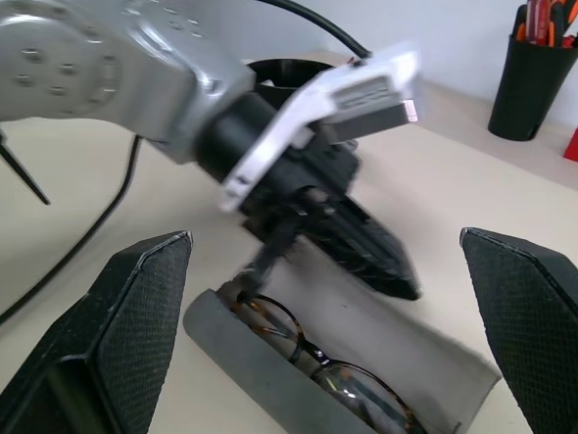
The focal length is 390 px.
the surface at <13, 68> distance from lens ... 148 millimetres.
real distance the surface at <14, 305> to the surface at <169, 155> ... 155 millimetres.
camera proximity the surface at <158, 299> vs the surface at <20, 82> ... The surface at <158, 299>.
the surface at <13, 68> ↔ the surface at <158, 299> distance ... 128 millimetres.
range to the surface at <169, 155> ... 201 millimetres.
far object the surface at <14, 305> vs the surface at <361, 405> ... The surface at <14, 305>.
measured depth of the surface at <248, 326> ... 207 millimetres.
